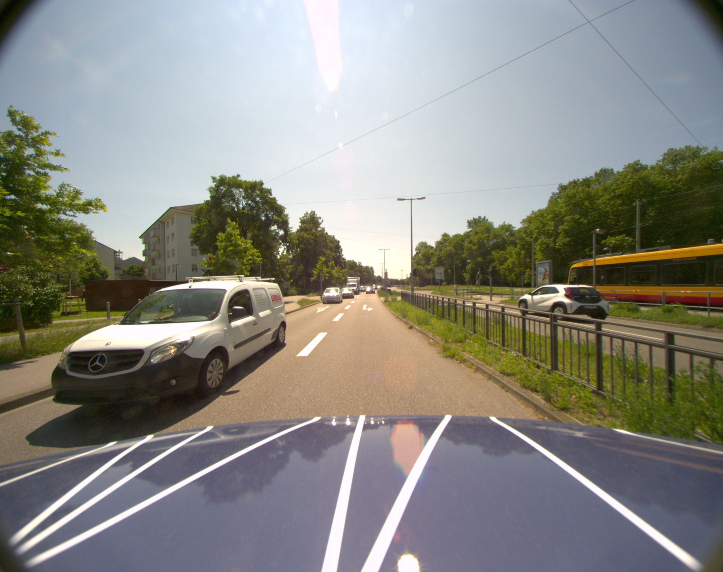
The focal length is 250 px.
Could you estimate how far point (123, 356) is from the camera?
3130 millimetres

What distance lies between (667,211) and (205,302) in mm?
65731

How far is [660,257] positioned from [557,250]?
53.9m

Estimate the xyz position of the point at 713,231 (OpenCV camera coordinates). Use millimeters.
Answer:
(51081, -8256, 37012)

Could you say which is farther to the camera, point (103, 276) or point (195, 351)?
point (103, 276)

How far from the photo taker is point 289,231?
90.6ft

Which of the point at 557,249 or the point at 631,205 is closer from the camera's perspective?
the point at 631,205

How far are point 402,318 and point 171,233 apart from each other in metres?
48.1

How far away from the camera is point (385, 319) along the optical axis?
1230cm

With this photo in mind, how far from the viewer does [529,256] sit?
6276cm

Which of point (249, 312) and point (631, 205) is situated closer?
point (249, 312)

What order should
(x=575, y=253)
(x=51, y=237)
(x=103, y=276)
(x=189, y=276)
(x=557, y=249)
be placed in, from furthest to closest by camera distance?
(x=557, y=249)
(x=575, y=253)
(x=189, y=276)
(x=103, y=276)
(x=51, y=237)

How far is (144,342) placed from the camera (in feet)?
11.5

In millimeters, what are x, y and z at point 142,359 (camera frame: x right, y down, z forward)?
(-2716, 862, 3125)

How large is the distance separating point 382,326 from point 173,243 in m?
46.4

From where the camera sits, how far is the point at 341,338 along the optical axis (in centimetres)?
824

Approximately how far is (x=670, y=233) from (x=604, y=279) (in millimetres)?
38867

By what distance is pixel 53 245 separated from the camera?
6.62m

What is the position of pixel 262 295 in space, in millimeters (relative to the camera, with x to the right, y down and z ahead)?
(-2393, 170, 6021)

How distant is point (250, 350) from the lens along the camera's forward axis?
16.4 feet

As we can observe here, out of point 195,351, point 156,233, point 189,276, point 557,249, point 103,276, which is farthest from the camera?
point 557,249

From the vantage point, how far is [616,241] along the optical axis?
147 feet

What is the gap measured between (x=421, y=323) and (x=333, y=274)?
41.4 m
